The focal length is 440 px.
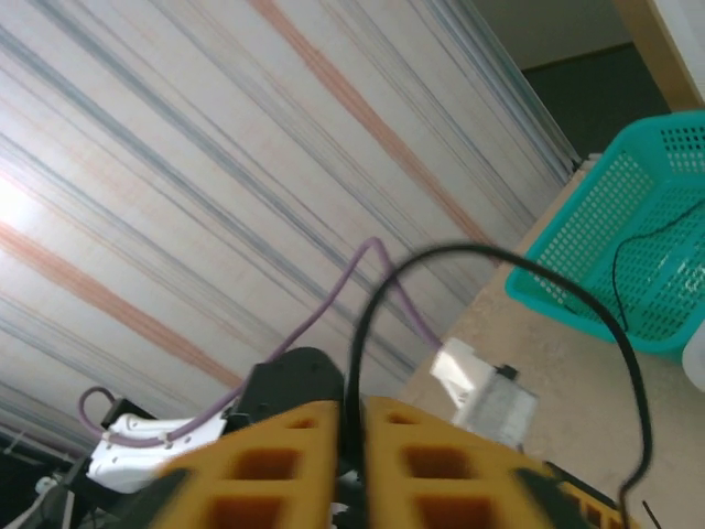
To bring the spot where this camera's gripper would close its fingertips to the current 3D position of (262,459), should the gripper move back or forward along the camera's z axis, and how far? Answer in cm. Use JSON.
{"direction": "back", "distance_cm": 2.1}

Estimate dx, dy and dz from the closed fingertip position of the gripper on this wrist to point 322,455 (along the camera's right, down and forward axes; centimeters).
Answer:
(-0.5, -0.2, -2.2)

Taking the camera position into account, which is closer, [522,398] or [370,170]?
[522,398]

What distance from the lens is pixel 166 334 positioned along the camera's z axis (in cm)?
74.8

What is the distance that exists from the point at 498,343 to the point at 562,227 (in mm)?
218

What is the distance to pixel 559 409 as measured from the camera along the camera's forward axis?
0.585 metres

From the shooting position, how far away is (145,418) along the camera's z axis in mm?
457

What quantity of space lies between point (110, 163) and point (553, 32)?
10.055ft

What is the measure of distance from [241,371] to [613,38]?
2.901 meters

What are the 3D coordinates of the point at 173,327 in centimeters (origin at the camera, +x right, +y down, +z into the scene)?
(-30.5, 11.4, 74.8)

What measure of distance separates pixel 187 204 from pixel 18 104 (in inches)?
10.31

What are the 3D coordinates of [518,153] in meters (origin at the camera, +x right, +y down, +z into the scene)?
(0.347, -0.223, 0.890)

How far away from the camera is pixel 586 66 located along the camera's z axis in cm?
271.3

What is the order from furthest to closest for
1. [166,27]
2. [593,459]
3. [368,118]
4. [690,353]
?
[368,118] → [166,27] → [593,459] → [690,353]

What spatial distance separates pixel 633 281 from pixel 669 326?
0.302ft

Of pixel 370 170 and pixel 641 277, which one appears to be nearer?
pixel 641 277

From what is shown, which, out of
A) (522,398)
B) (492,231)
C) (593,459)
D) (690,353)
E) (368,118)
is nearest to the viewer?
(522,398)

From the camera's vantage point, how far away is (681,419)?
0.476m

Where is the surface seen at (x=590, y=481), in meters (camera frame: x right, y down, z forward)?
(0.281, 0.256, 0.502)

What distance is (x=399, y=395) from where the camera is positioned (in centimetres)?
83.7

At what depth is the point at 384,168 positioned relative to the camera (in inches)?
31.75

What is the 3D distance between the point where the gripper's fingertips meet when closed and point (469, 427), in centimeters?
11.3

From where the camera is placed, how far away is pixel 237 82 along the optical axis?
69.4 cm

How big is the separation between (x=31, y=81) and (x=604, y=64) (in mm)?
2930

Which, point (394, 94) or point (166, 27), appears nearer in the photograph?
point (166, 27)

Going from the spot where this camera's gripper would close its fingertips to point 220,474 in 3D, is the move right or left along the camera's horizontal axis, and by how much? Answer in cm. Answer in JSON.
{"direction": "left", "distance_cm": 2.1}

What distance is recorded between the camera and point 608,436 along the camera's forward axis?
518 millimetres
